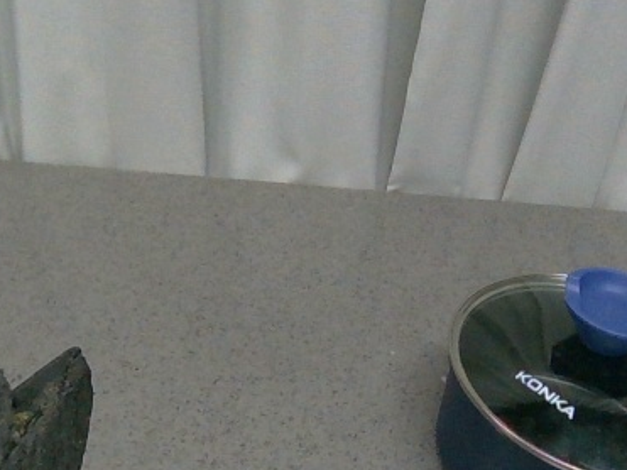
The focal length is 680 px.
The lateral correction needed for the lid @ column 573, row 404 is to the right.
Ignoring sideways offset, the lid @ column 573, row 404 is ahead of the fingertips along the gripper's pointing direction by 18.9 cm.
